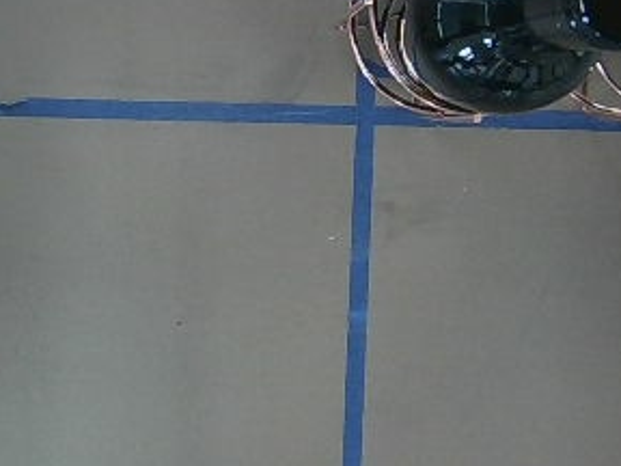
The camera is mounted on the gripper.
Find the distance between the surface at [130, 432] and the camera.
20.6 in
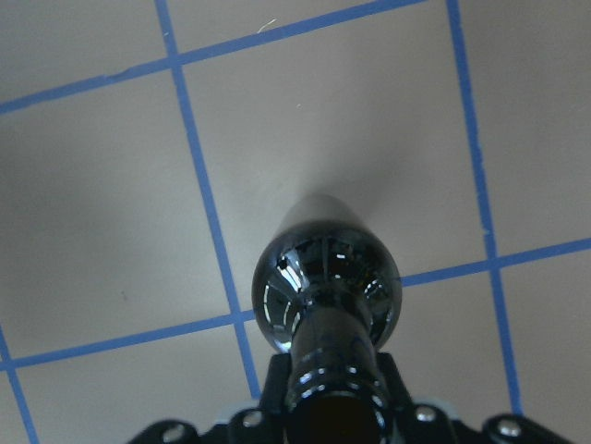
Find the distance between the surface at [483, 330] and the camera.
15.6 in
